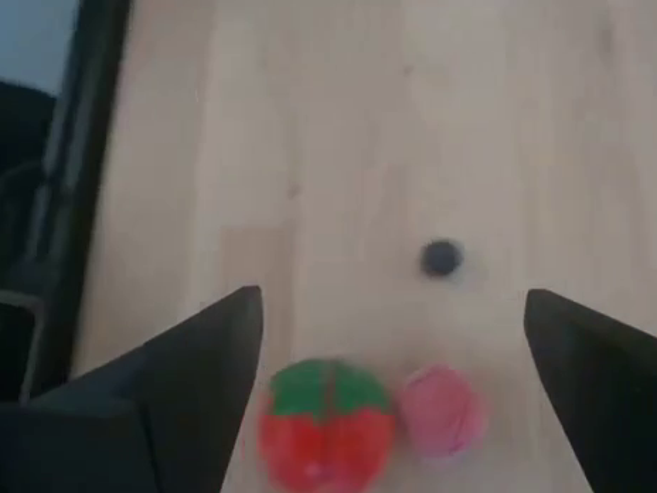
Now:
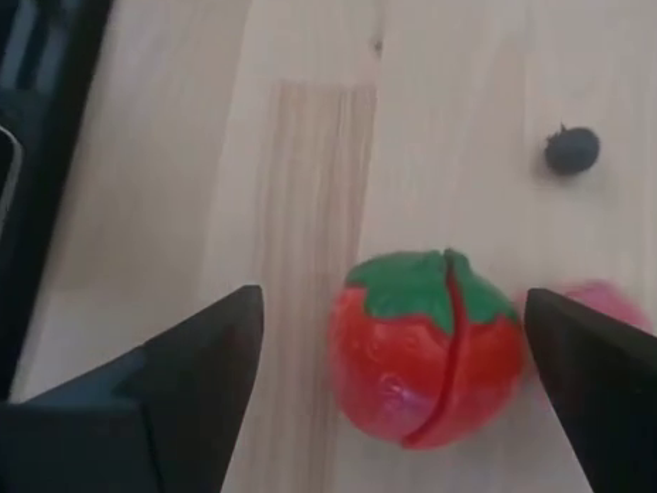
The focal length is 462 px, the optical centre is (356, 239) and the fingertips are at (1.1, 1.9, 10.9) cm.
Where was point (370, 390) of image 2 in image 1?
[277, 466]
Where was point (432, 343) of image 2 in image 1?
[313, 431]
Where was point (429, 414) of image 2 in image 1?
[318, 481]
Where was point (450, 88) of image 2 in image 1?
[351, 217]
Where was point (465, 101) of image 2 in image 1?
[362, 226]
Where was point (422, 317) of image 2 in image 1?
[305, 414]
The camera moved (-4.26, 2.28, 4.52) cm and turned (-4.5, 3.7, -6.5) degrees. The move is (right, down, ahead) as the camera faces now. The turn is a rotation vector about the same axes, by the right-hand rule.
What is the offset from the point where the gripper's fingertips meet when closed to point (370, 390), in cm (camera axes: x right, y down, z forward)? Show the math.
In image 1: (277, 466)
Lens distortion: small
With the camera's turn undone = (277, 466) rotated by (4.5, -3.7, 6.5) degrees = (226, 414)
Parallax in x = 226 - 370 = -144 px
Pixels from centre = 226 - 356 = -130 px
Depth = (focal length * move right - pixels from centre * move ahead) / parallax = (462 * (-4.26) - (-130) * 4.52) / (-144) = (-1968.12 - (-587.6)) / (-144) = -1380.52 / (-144) = 9.6 cm
Right of the camera = (x - centre x) * depth / focal length = (370 - 356) * 9.6 / 462 = 0.3 cm
Down from the camera = (y - centre y) * depth / focal length = (390 - 239) * 9.6 / 462 = 3.1 cm
Offset = (right, down, depth) - fingertips = (0.3, 3.1, 9.6) - (1.1, 1.9, 10.9) = (-0.8, 1.2, -1.3) cm
Between the fingers? yes
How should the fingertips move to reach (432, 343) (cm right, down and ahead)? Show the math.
In image 1: (313, 431)
Lens distortion: small
With the camera's turn undone = (313, 431) rotated by (4.5, -3.7, 6.5) degrees = (265, 384)
Parallax in x = 265 - 432 = -167 px
Pixels from centre = 265 - 356 = -91 px
Depth = (focal length * move right - pixels from centre * move ahead) / parallax = (462 * (-4.26) - (-91) * 4.52) / (-167) = (-1968.12 - (-411.32)) / (-167) = -1556.8 / (-167) = 9.3 cm
Right of the camera = (x - centre x) * depth / focal length = (432 - 356) * 9.3 / 462 = 1.5 cm
Down from the camera = (y - centre y) * depth / focal length = (343 - 239) * 9.3 / 462 = 2.1 cm
Offset = (right, down, depth) - fingertips = (1.5, 2.1, 9.3) - (1.1, 1.9, 10.9) = (0.4, 0.2, -1.6) cm
Between the fingers? yes
